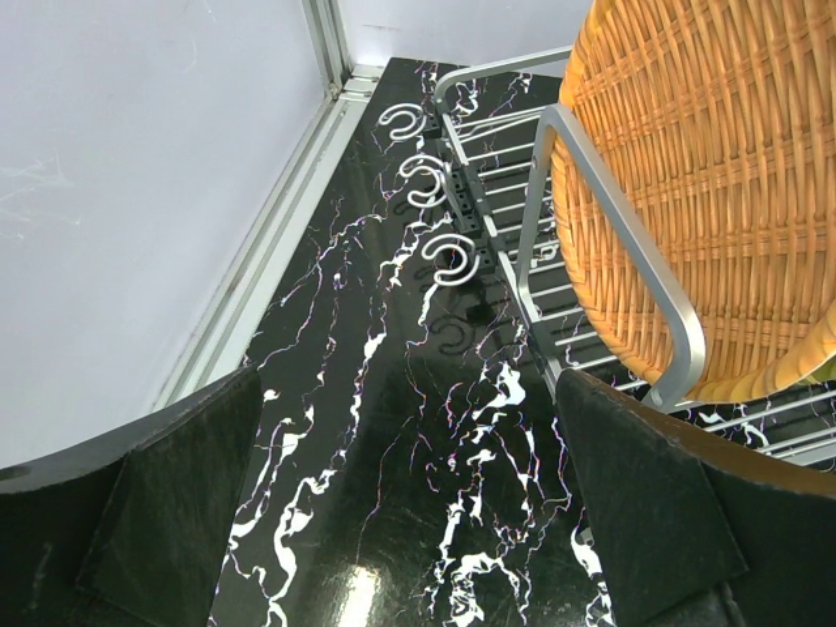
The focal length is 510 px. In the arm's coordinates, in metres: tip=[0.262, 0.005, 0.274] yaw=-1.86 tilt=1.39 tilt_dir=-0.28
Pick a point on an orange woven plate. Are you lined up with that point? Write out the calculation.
Orange woven plate: pixel (707, 169)
Where the gripper would land if it went straight down: (441, 523)
Offset right in the image ≈ 0.109 m
Offset up in the image ≈ 0.087 m
Image right, in the arm's axes = (cos(yaw), sin(yaw)) = (cos(-1.86), sin(-1.86)) = (-0.285, -0.958)
Image up, in the arm's axes = (-sin(yaw), cos(yaw)) = (0.958, -0.285)
Move = offset right · image right + offset up · image up = 0.109 · (-0.285, -0.958) + 0.087 · (0.958, -0.285) = (0.052, -0.129) m
Target = tip + move = (0.262, 0.005) + (0.052, -0.129) = (0.314, -0.124) m
Length of the move = √(0.052² + (-0.129)²) = 0.139 m
Lined up (within 0.02 m)? 0.139 ≥ 0.02, so no
